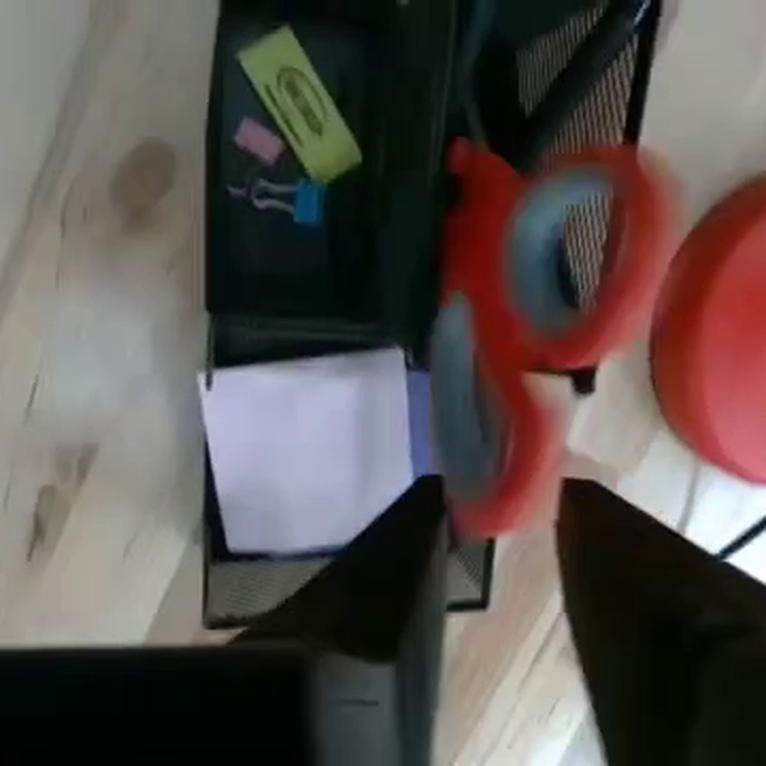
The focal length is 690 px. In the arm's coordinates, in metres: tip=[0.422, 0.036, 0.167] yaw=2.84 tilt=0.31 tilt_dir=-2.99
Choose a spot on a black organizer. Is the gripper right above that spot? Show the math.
Black organizer: pixel (318, 290)
Going straight down, the gripper lands at: (352, 339)
Error right in the image ≈ -0.011 m
Error up in the image ≈ 0.019 m
Image right, in the arm's axes = (cos(yaw), sin(yaw)) = (cos(2.84), sin(2.84)) = (-0.955, 0.297)
Image up, in the arm's axes = (-sin(yaw), cos(yaw)) = (-0.297, -0.955)
Move = error right × image right + error up × image up = -0.011 × (-0.955, 0.297) + 0.019 × (-0.297, -0.955) = (0.005, -0.021) m
Target = tip + move = (0.422, 0.036) + (0.005, -0.021) = (0.427, 0.015) m
Distance to move = √(0.005² + (-0.021)²) = 0.022 m
Lined up (within 0.02 m)? 0.022 ≥ 0.02, so no
